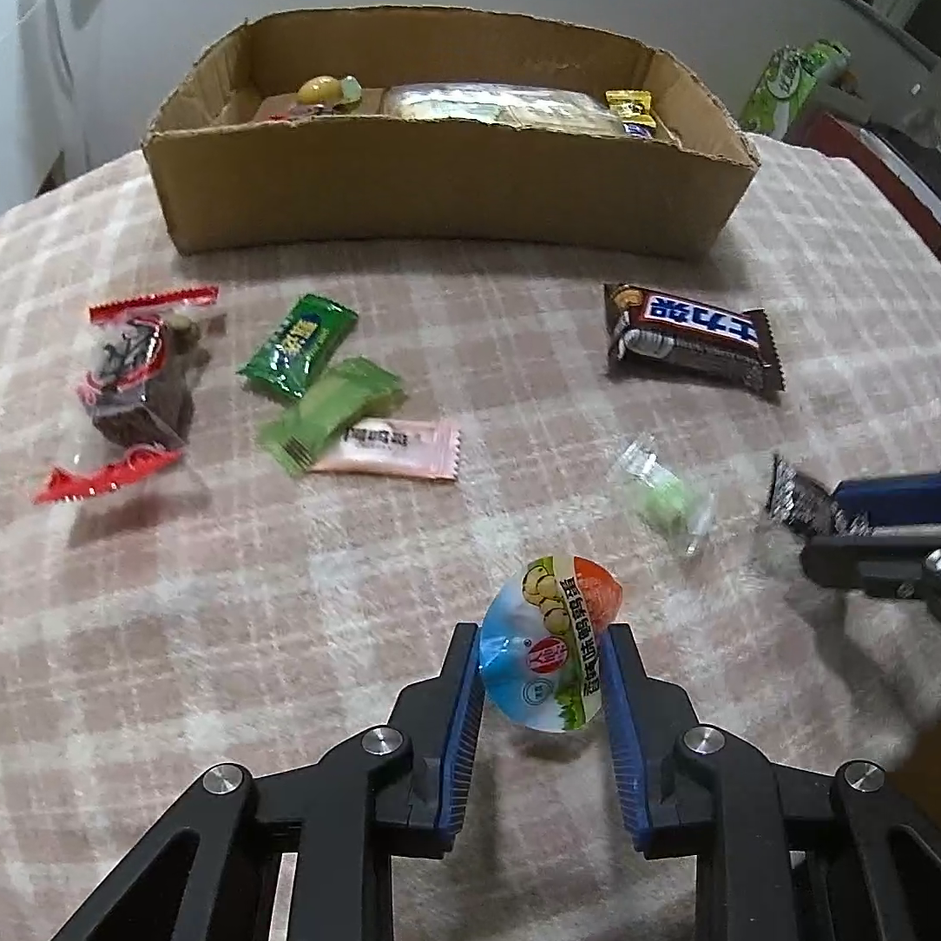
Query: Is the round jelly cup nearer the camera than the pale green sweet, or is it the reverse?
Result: the round jelly cup
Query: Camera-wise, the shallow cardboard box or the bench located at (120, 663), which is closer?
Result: the bench
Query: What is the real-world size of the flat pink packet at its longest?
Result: around 0.039 meters
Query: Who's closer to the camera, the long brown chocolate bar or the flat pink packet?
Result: the flat pink packet
